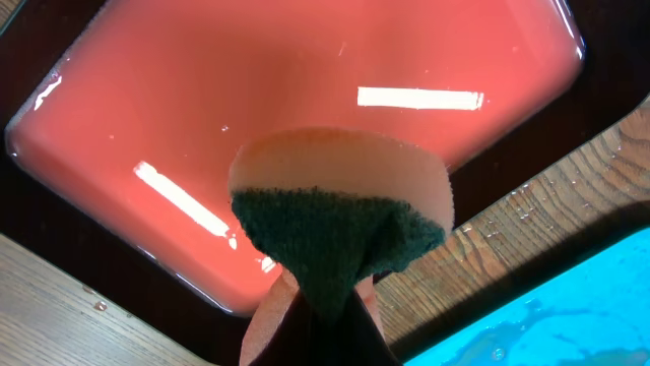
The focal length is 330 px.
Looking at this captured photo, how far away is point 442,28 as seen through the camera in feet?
0.50

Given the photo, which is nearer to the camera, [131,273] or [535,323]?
[131,273]

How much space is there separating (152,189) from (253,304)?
0.10 metres

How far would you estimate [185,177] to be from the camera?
183mm

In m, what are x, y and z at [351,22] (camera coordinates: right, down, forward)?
(0.012, -0.074, 0.151)

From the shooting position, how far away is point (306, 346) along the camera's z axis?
0.200 feet

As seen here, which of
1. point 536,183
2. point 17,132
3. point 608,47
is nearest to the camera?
point 608,47

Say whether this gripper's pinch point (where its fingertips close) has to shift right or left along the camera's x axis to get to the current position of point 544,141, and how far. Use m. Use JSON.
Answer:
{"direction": "right", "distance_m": 0.105}

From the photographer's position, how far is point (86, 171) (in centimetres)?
17.7

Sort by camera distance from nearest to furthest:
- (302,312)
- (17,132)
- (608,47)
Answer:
(302,312) → (608,47) → (17,132)

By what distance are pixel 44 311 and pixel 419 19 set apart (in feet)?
0.99

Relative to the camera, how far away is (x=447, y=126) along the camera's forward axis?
174mm

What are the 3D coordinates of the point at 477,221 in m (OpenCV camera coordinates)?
(0.096, 0.023, 0.208)

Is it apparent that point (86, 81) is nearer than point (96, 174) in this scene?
Yes

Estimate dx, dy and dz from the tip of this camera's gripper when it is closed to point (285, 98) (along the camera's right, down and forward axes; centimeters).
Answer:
(-1.9, -7.7, 7.1)

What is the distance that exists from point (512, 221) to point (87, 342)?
0.31 meters

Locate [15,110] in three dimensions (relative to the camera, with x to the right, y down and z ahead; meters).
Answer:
(-0.148, -0.035, 0.156)

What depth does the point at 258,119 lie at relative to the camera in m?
0.17

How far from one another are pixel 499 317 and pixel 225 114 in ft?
0.77

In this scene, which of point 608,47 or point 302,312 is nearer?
point 302,312

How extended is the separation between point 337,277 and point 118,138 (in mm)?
154

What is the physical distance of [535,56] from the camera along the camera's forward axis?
0.16 metres

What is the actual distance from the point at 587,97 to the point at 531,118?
24mm

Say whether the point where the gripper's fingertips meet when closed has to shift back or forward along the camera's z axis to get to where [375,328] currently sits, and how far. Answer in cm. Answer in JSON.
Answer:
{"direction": "back", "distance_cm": 2.7}

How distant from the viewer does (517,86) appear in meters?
0.17

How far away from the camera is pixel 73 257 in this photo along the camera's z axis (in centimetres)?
16.7

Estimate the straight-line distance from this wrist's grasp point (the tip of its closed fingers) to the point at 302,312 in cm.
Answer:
2.3
